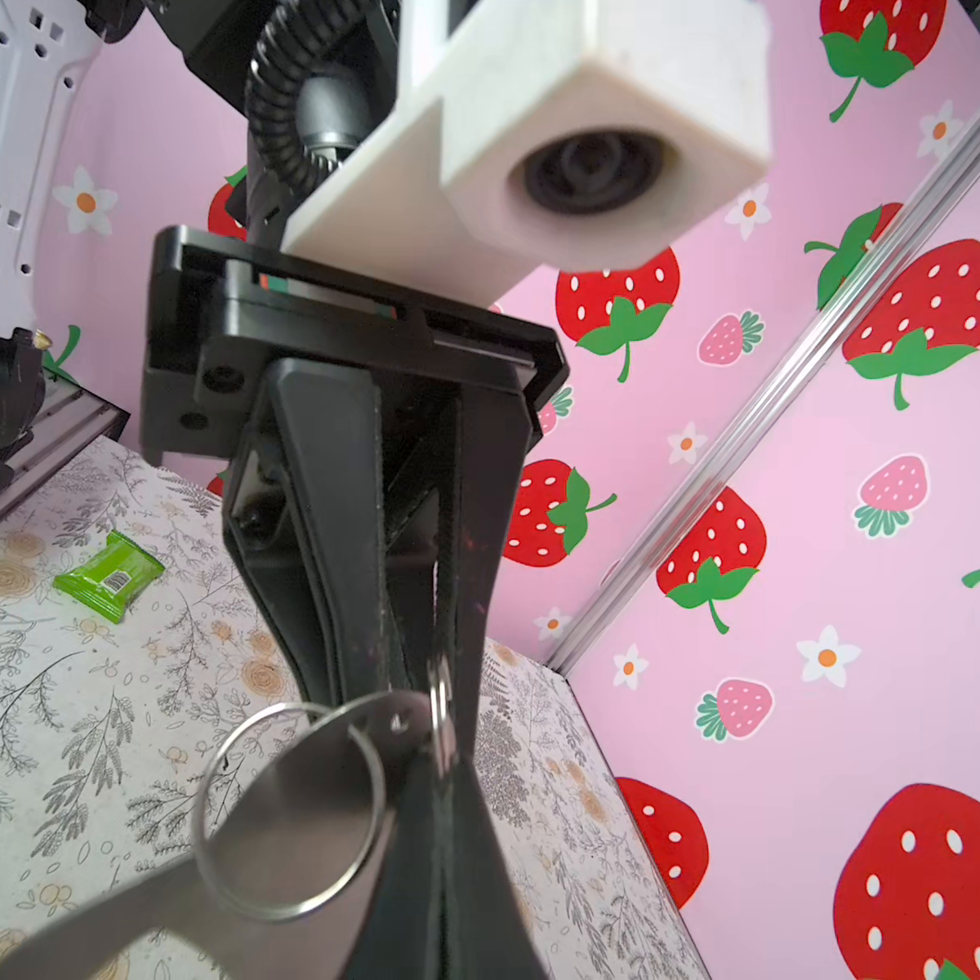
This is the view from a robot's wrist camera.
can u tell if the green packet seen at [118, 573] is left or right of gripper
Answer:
Should be left.
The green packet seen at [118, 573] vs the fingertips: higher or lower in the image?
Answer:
The green packet seen at [118, 573] is higher in the image.
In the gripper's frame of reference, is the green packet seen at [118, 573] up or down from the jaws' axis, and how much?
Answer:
It's 17.9 centimeters down in the gripper's frame.
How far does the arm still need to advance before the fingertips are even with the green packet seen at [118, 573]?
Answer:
Estimated 30.7 centimeters.
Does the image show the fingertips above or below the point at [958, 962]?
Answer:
In the image, the fingertips are above the point at [958, 962].
